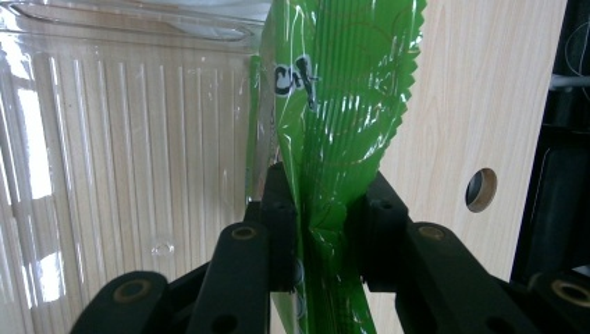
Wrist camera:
> Relative to the green packet at pixel (341,105), how far back does point (188,103) sit in centimeters?
About 11.0 centimeters
> If I'm looking through this camera, how far away is point (323,135) in centimeters?
About 7.8 centimeters
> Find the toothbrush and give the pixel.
I can't tell, because I don't see any toothbrush.
> From this vantage point, how far off is point (498,196) in centimeters?
About 33.2 centimeters
